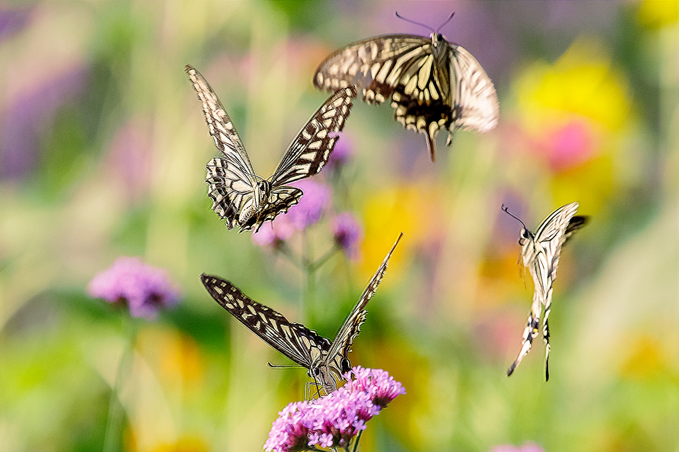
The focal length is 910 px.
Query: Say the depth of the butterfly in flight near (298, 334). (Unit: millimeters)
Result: ~282 millimeters
